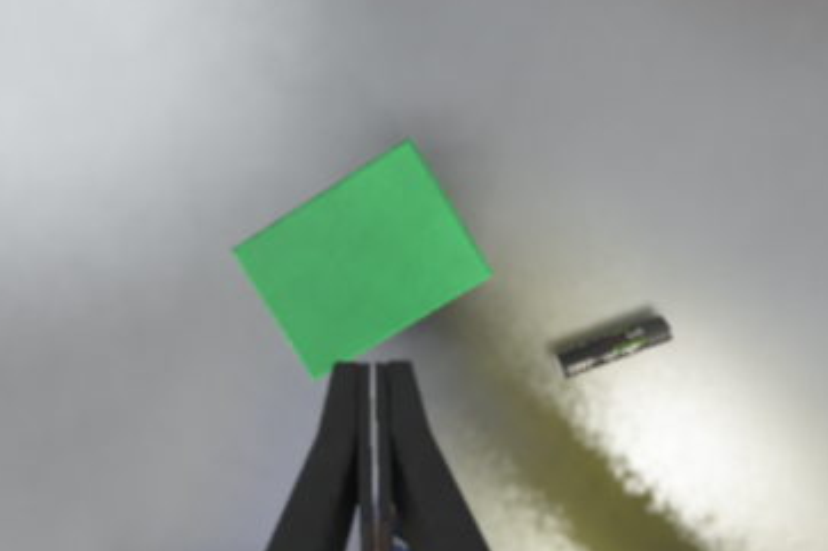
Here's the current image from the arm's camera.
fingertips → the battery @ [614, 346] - 16 centimeters
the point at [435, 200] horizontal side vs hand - right
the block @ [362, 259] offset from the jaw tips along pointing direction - 9 centimeters
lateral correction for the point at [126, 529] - left
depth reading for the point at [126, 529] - 28 centimeters
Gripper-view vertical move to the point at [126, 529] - down
